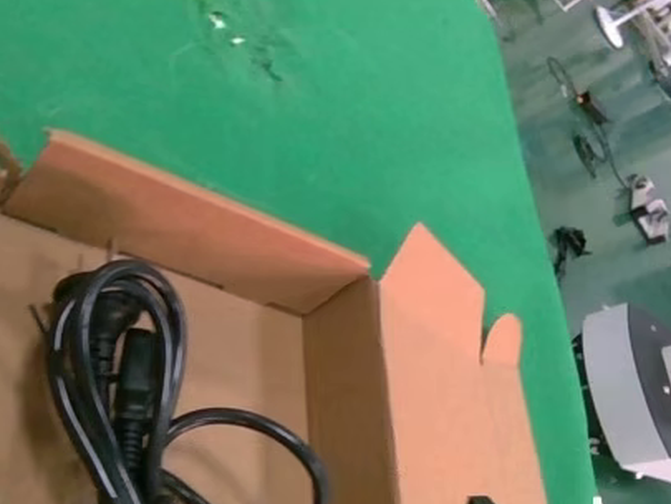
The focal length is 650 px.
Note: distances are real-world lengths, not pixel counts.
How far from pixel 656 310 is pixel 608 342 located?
4.580 ft

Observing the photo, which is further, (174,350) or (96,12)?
(96,12)

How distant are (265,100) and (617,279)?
3.054m

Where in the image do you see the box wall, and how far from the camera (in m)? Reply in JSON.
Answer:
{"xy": [244, 224], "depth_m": 0.295}

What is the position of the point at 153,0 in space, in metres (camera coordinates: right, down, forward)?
(-0.110, -0.151, 0.384)

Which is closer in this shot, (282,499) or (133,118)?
(282,499)

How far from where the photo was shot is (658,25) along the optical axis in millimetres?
5390

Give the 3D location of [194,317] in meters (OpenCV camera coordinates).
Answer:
(-0.069, 0.032, 0.313)

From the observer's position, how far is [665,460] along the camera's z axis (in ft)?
6.607

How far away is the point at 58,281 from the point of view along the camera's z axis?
10.51 inches

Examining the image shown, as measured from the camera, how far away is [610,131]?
13.230 feet

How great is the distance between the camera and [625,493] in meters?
2.327

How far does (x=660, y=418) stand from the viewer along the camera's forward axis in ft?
6.719

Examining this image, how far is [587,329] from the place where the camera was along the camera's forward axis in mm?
2258

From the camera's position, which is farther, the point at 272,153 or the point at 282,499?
the point at 272,153

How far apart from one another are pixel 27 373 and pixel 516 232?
1.559ft

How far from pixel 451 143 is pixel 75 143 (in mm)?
413

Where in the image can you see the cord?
(135, 400)

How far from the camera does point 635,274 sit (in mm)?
3358
